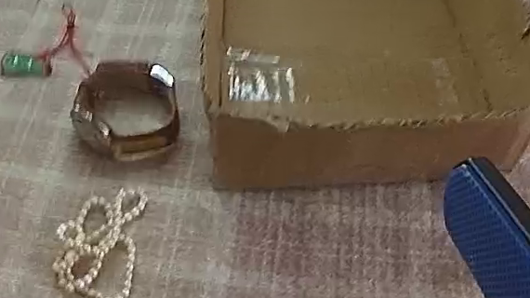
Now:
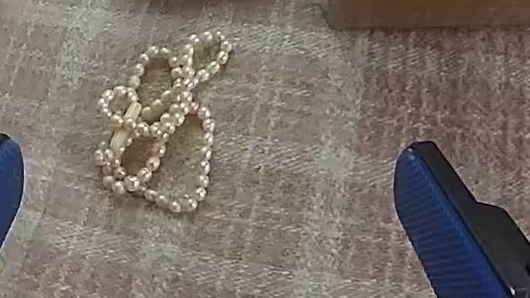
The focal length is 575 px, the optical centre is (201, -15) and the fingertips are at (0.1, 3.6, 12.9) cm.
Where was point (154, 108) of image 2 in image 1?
[94, 237]
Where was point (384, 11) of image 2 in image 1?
[249, 178]
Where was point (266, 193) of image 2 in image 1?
[170, 292]
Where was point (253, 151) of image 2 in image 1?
[161, 266]
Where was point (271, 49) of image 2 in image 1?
[175, 202]
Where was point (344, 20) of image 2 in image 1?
[223, 183]
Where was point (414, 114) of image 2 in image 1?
[272, 243]
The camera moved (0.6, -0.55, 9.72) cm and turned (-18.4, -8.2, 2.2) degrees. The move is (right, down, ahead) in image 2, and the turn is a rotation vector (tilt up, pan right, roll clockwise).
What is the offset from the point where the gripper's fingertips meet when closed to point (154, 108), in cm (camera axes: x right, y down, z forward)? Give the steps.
Match in image 1: (94, 237)
Lens distortion: too large to triangulate
Estimated depth ≈ 18.6 cm
Right of the camera = (x - centre x) × depth / focal length = (154 - 201) × 18.6 / 575 = -1.5 cm
Down from the camera = (y - centre y) × depth / focal length = (108 - (-15)) × 18.6 / 575 = 4.0 cm
Offset = (right, down, depth) - fingertips = (-1.5, 4.0, 18.6) - (0.1, 3.6, 12.9) = (-1.6, 0.4, 5.7) cm
Would closing now pinch that exact spot? no
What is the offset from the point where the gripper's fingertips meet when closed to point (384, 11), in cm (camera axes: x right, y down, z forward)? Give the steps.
Match in image 1: (249, 178)
Lens distortion: small
Without the rotation = (249, 178) rotated by (18.4, 8.2, -2.2) degrees = (333, -15)
Parallax in x = 333 - 384 = -51 px
Pixels from centre = 333 - 201 = 132 px
Depth = (focal length × move right - pixels from centre × move ahead) / parallax = (575 × 0.6 - 132 × 9.72) / (-51) = (345 - 1283.04) / (-51) = -938.04 / (-51) = 18.4 cm
Right of the camera ≈ 6.0 cm
Down from the camera ≈ 0.8 cm
Offset = (right, down, depth) - fingertips = (6.0, 0.8, 18.4) - (0.1, 3.6, 12.9) = (5.9, -2.8, 5.5) cm
Would closing now pinch that exact spot? no
